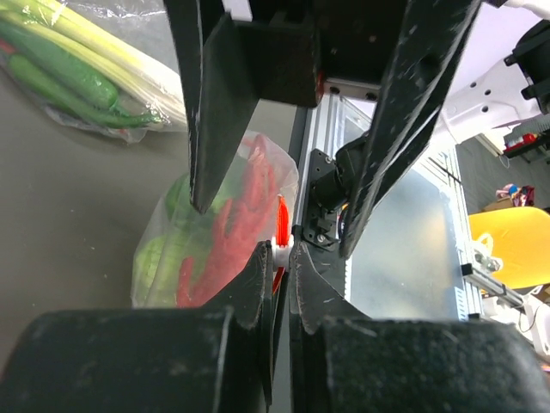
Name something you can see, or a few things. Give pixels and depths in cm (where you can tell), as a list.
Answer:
- white slider (284, 249): 13.4 cm
- chilies (236, 224)
- pale green cabbage (159, 258)

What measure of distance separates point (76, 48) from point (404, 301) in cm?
65.5

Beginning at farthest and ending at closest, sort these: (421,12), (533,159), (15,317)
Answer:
(533,159) → (15,317) → (421,12)

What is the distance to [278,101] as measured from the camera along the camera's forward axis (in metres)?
0.197

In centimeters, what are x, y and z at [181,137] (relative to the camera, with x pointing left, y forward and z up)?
(14.1, 48.3, 10.1)

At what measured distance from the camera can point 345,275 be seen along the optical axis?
57.7 centimetres

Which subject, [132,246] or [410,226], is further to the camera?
[410,226]

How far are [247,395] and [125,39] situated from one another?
17.50 inches

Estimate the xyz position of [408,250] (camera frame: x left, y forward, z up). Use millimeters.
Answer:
(-281, 727, -95)

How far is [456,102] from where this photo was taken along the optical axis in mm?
415

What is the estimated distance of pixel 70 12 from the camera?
1.194 ft

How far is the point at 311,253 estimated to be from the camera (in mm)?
546

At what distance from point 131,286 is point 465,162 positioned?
3.455 metres

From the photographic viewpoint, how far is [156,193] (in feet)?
1.404

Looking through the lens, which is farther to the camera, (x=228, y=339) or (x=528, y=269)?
(x=528, y=269)

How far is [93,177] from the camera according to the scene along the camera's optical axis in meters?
0.387

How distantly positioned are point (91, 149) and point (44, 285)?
0.163 m

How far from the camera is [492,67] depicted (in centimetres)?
38.9
